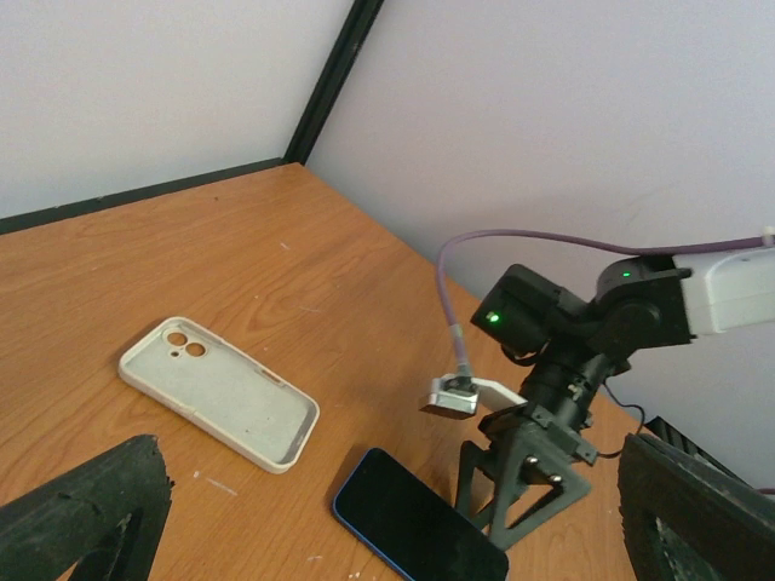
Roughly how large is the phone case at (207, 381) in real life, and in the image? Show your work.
Real size ≈ 15.3 cm
Edges: (142, 340), (305, 443)
Size in the image = √((305 - 142)² + (443 - 340)²) = 193 px
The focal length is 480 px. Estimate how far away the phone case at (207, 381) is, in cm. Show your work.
Distance from the camera = focal length · real size / size in the image = 480 · 15.3 / 193 = 38.1 cm
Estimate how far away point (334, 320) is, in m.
0.52
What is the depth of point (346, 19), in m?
0.67
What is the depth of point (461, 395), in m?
0.37
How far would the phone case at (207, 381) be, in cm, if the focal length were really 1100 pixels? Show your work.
Distance from the camera = focal length · real size / size in the image = 1100 · 15.3 / 193 = 87.2 cm
